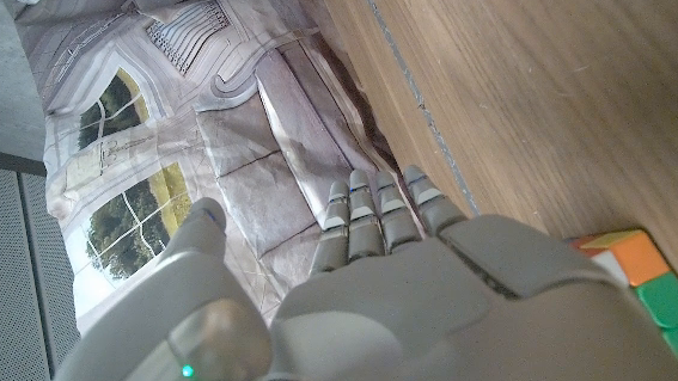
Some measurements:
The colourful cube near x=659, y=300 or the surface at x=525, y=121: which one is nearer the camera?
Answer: The colourful cube near x=659, y=300
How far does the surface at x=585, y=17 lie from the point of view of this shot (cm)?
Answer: 11.6 cm
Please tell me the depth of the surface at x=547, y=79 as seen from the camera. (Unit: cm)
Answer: 14.6 cm
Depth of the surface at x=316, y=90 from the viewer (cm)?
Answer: 60.0 cm
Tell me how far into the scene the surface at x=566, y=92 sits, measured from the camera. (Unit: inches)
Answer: 5.4 in
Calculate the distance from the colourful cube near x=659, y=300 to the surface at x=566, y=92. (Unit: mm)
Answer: 96 mm
